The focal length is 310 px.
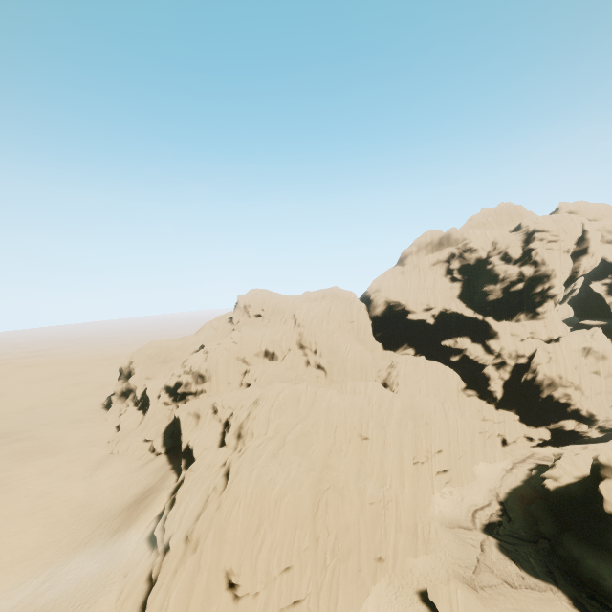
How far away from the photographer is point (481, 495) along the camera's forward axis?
40.3 m

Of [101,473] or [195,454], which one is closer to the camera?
[195,454]

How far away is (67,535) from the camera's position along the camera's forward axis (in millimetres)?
32594

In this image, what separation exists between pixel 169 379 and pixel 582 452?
65829 millimetres

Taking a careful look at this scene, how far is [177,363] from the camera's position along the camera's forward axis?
69.8m

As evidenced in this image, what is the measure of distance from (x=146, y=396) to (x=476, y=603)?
192 feet

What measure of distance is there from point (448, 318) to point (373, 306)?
15591mm

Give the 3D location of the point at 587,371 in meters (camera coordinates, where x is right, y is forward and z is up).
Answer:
(46.48, 50.50, -10.81)

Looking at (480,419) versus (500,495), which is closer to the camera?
(500,495)

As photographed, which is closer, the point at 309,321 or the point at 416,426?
the point at 416,426

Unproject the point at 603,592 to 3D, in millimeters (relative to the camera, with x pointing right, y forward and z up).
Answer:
(25370, 26062, -24393)

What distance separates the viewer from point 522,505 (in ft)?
124

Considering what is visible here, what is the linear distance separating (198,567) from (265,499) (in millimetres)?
6575

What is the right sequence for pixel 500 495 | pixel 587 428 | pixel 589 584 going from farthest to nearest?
1. pixel 587 428
2. pixel 500 495
3. pixel 589 584

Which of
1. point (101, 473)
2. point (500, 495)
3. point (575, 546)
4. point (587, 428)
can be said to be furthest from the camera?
point (587, 428)

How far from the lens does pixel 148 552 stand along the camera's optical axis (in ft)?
93.5

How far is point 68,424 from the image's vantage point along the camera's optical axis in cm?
6594

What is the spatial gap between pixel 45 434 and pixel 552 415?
91088mm

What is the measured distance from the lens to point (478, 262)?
6241 cm

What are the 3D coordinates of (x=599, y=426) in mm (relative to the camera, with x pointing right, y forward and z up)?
(48399, 50531, -19976)

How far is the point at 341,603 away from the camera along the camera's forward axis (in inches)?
1010

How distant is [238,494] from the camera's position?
2653cm

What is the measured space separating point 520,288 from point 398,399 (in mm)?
30958
